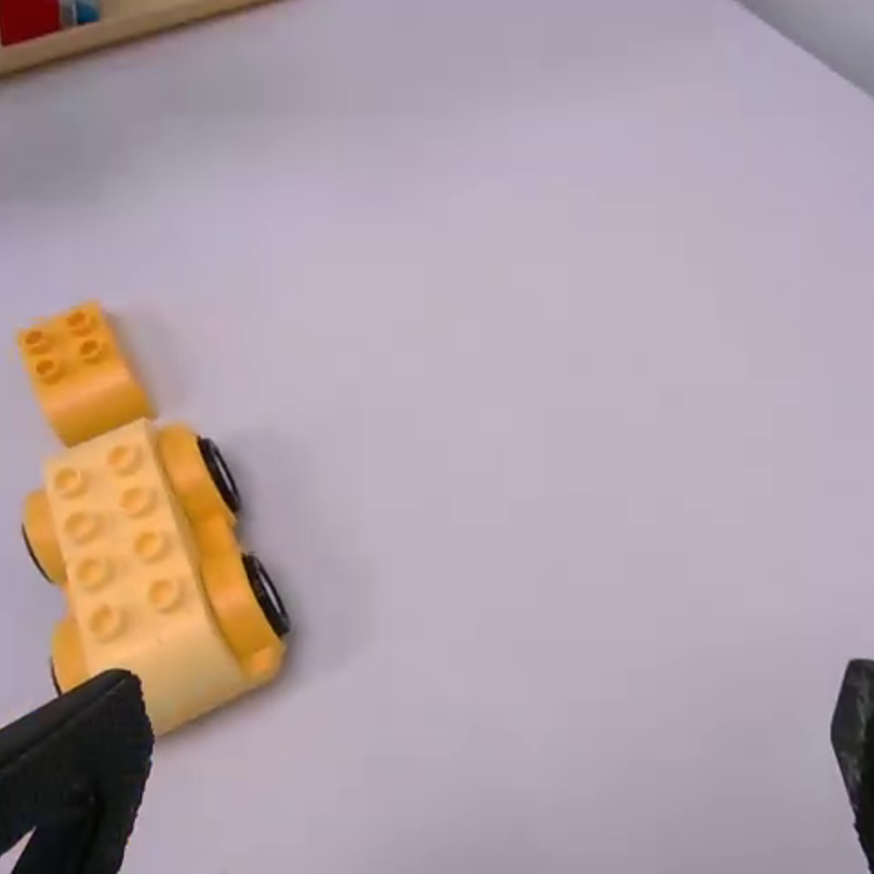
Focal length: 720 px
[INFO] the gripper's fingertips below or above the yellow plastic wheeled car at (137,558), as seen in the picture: below
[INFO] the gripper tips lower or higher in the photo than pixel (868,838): higher
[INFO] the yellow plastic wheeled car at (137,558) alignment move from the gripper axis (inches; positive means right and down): -3.8, 1.6
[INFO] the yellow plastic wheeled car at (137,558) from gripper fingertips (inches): 5.6
